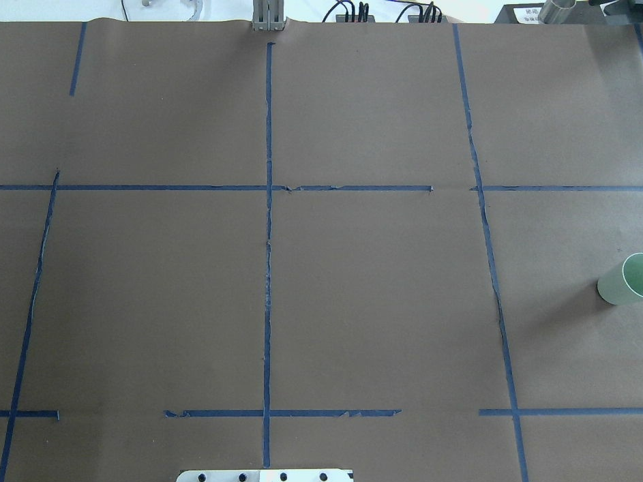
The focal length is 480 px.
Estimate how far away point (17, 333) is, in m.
0.796
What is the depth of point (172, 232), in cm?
86.2
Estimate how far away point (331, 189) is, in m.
0.895
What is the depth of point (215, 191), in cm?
89.3
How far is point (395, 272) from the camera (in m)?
0.843
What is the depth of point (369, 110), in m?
0.963
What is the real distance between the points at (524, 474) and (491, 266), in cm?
33.5
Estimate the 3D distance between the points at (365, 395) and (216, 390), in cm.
23.9
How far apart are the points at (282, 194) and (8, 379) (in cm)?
55.4
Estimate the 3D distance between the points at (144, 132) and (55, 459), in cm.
59.1
